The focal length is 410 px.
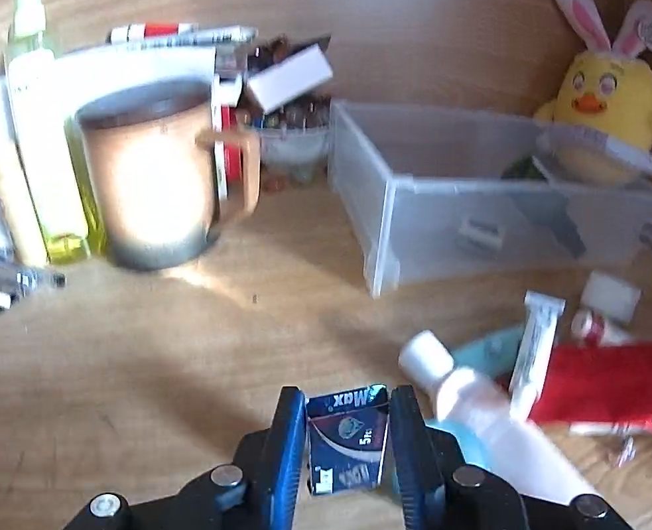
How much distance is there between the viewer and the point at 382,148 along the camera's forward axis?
1.178 ft

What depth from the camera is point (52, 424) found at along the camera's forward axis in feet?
0.541

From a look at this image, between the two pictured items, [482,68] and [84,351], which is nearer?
[84,351]

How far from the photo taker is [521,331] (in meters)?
0.211

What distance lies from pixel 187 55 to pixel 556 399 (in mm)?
306

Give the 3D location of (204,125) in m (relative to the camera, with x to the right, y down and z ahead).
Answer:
(-0.073, -0.084, 0.229)

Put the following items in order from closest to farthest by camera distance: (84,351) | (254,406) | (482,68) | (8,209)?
(254,406) → (84,351) → (8,209) → (482,68)

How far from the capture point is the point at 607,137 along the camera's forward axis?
0.349 metres

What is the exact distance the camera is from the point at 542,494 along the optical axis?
136 millimetres

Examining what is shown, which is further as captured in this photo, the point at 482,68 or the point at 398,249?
the point at 482,68

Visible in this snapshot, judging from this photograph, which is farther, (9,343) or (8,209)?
(8,209)

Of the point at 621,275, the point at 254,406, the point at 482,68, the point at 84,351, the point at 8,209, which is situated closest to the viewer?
the point at 254,406

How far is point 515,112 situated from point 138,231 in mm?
481

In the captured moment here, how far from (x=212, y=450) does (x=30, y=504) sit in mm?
99

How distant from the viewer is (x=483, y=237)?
244 mm

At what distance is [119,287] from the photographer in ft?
0.825

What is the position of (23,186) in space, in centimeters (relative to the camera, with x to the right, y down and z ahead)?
(-21.5, -6.0, 22.8)

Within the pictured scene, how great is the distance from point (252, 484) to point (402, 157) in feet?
1.119

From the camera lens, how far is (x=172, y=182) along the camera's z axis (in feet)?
0.747

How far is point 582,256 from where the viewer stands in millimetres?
277

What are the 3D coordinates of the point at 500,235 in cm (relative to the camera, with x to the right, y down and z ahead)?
(11.2, -2.0, 24.6)

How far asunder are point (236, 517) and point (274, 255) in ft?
0.744

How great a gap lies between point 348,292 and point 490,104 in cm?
36.9
